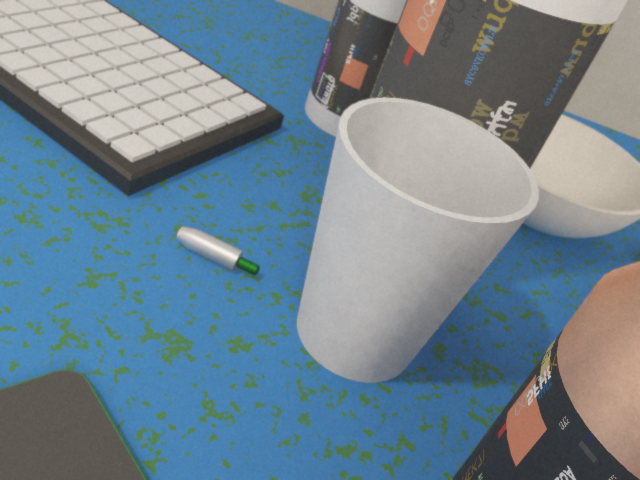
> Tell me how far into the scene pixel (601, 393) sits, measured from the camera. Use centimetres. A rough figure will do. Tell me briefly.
17 cm or so.
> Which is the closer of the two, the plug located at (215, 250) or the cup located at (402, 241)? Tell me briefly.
The cup, I think.
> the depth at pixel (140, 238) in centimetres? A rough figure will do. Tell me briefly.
Depth: 34 cm.
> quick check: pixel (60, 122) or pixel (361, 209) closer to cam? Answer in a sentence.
That's pixel (361, 209).
